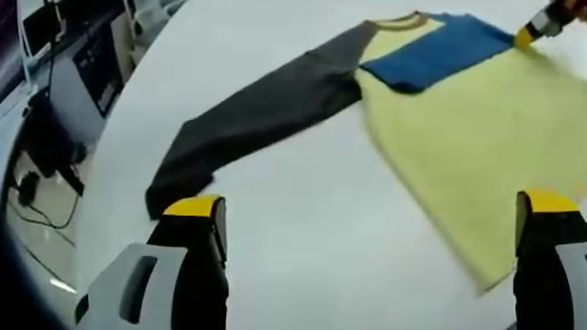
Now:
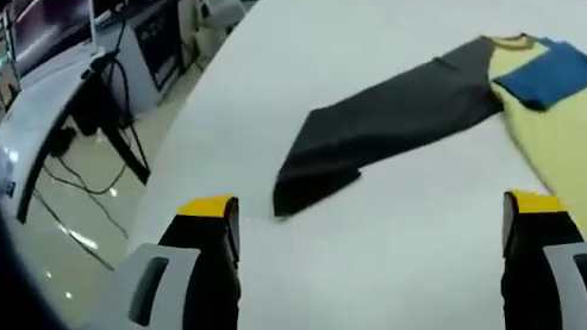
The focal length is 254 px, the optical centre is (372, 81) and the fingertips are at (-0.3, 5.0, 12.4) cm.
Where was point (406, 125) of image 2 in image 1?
[262, 123]
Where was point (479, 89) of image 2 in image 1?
[343, 78]
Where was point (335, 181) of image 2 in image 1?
[192, 187]
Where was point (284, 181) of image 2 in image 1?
[155, 190]
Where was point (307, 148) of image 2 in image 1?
[174, 157]
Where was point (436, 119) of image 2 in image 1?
[292, 114]
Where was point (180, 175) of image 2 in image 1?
[98, 192]
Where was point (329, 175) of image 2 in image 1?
[188, 181]
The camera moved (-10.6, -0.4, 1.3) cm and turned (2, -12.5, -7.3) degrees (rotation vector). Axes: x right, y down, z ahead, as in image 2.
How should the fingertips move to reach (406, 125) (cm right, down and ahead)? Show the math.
Same point in image 1: (262, 123)
Lens distortion: too large to triangulate
Depth ≈ 26.3 cm
Right of the camera = (x - centre x) × depth / focal length = (406 - 372) × 26.3 / 254 = 3.5 cm
Down from the camera = (y - centre y) × depth / focal length = (125 - 81) × 26.3 / 254 = 4.6 cm
From the fingertips = (right, down, depth) - fingertips = (3.5, 4.6, 26.3) - (-0.3, 5.0, 12.4) = (3.8, -0.4, 13.9) cm
If I closed now, would that point be between the fingertips? no
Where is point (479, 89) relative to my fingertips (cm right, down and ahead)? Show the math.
Same point in image 1: (343, 78)
Lens distortion: too large to triangulate
Depth ≈ 30.7 cm
Right of the camera ≈ 13.9 cm
Down from the camera ≈ 1.1 cm
From the fingertips = (right, down, depth) - fingertips = (13.9, 1.1, 30.7) - (-0.3, 5.0, 12.4) = (14.2, -3.9, 18.3) cm
If I closed now, would that point be between the fingertips? no
